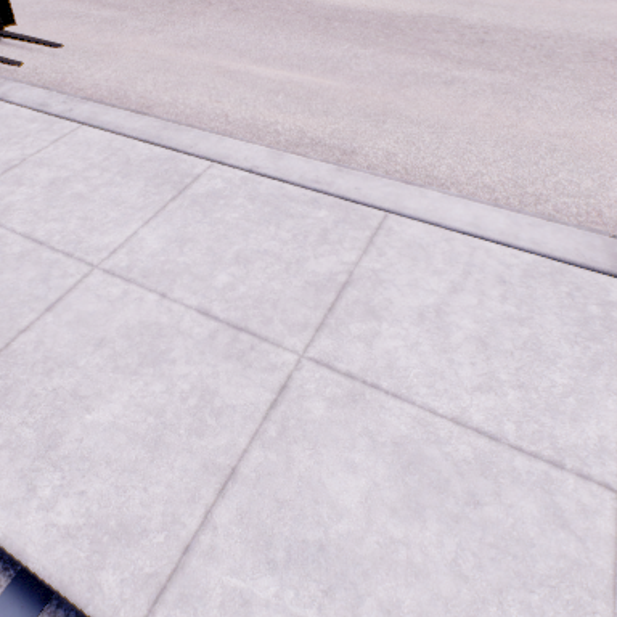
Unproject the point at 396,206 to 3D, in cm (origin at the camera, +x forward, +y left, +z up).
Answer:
(323, -51, 64)

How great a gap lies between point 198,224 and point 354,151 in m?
1.76

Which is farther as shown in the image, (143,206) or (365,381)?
(143,206)

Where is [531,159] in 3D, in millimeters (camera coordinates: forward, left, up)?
(4255, -1709, 1197)

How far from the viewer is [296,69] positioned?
532 cm

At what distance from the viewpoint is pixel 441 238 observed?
3.08 metres

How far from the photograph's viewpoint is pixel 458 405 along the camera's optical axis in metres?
2.32

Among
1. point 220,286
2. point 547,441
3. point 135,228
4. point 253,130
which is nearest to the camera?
point 547,441

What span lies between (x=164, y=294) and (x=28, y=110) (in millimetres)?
2625

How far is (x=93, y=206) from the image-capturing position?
10.1ft

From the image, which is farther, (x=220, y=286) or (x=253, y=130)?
(x=253, y=130)

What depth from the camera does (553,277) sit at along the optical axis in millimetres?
2921

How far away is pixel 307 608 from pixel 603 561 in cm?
99

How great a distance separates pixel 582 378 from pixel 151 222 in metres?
2.32

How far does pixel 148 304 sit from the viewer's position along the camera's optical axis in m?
2.55

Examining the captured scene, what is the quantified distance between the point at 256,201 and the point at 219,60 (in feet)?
10.3

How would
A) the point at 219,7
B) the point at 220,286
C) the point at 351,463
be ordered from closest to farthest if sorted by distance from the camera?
the point at 351,463, the point at 220,286, the point at 219,7

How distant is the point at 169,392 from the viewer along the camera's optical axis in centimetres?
222

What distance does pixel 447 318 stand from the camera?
8.71 ft

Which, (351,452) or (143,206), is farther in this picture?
(143,206)

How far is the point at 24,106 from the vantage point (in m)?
3.92

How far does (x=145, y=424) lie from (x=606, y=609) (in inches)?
65.2

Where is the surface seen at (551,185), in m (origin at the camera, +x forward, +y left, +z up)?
(4.02, -1.75, 0.93)
